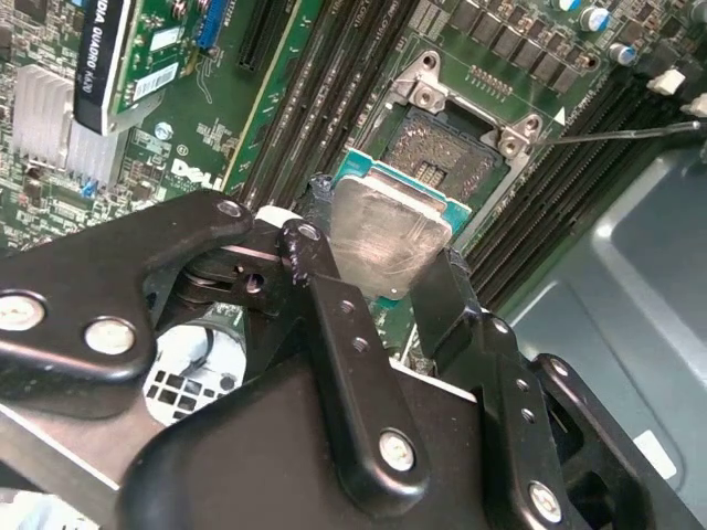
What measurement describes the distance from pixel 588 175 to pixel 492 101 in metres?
0.060

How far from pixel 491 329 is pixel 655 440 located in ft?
0.320

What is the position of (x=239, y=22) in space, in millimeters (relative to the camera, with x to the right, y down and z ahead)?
(-46, -98, 178)

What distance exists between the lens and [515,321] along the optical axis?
0.257 m

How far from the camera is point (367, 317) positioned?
8.7 cm

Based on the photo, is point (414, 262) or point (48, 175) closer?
point (414, 262)

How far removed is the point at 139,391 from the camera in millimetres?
62

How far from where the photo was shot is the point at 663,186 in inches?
8.02

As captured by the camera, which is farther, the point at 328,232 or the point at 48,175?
the point at 48,175

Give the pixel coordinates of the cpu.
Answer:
(389,225)

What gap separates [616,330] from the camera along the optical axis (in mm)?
192

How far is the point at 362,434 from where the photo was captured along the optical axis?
61mm

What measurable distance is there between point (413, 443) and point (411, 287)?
97mm

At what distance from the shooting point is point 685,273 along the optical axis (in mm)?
177

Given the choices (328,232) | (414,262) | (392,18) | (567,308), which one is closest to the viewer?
(328,232)

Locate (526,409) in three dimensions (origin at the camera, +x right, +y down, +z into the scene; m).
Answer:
(0.035, 0.029, 0.086)

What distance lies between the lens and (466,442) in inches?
3.13

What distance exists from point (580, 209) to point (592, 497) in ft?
0.527
